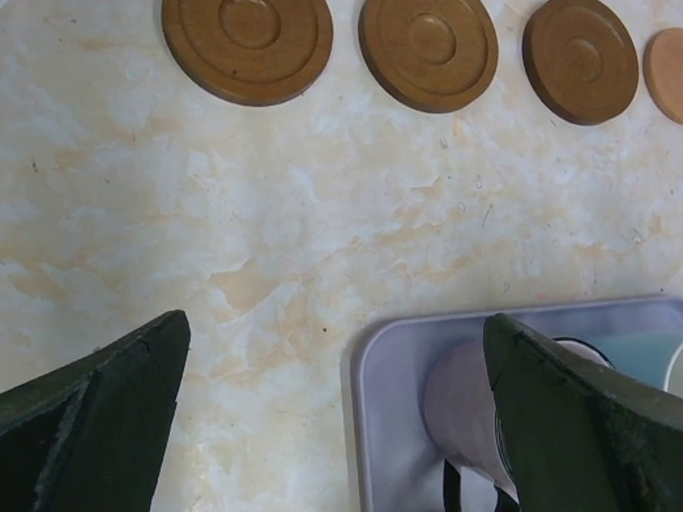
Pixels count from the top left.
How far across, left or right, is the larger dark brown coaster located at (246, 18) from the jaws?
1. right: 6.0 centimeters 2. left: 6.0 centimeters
2. left: 6.0 centimeters
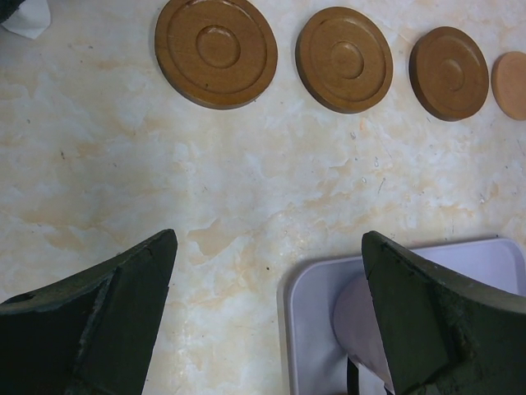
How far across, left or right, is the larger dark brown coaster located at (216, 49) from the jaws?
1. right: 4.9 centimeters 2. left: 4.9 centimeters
2. left: 4.9 centimeters
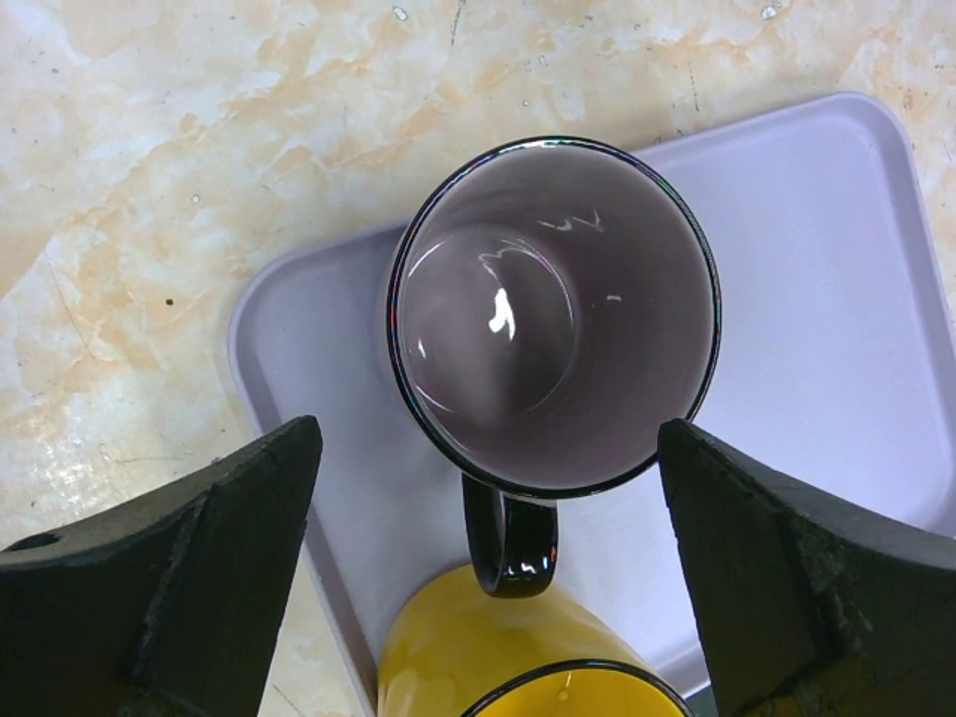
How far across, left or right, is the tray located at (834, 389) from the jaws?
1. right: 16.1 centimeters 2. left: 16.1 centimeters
1. right: 16.1 centimeters
